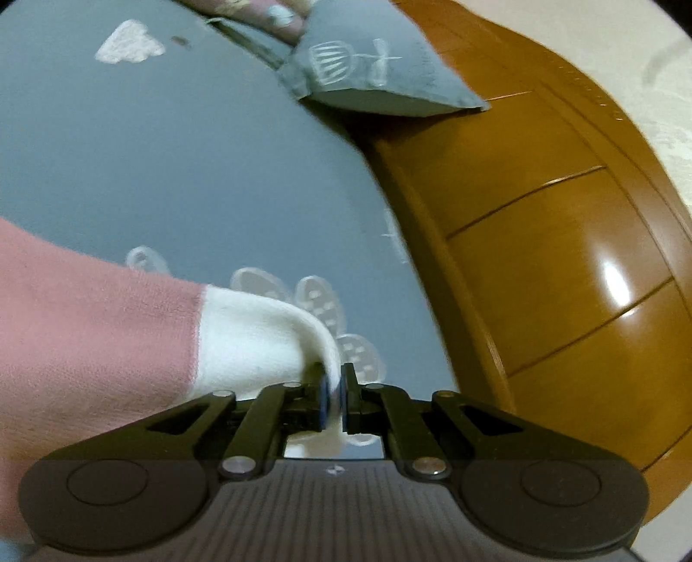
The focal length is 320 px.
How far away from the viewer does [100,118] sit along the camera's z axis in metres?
0.157

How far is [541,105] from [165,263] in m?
0.764

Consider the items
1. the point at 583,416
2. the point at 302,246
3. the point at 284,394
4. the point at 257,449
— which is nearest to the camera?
the point at 257,449

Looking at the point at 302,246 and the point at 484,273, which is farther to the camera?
the point at 484,273

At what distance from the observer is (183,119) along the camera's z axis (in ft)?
0.769

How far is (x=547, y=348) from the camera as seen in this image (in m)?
0.422

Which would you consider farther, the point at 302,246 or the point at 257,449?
the point at 302,246

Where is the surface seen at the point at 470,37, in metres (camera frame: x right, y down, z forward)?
(0.383, -0.748, 0.638)

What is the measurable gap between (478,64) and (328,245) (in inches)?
27.43

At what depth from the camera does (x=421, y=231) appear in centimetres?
56.3

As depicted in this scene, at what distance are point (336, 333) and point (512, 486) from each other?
0.235 meters

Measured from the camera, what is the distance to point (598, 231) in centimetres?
41.5

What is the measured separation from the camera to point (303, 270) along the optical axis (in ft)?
0.934

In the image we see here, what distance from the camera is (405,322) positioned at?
0.415 meters

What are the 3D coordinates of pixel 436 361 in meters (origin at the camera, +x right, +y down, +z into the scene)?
(0.142, 0.089, 0.441)

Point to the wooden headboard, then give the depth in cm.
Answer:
(562, 260), 43.5 cm

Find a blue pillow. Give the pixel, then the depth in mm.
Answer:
(368,65), 478 mm

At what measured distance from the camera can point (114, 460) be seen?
1.95 inches

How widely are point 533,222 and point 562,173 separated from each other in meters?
0.134
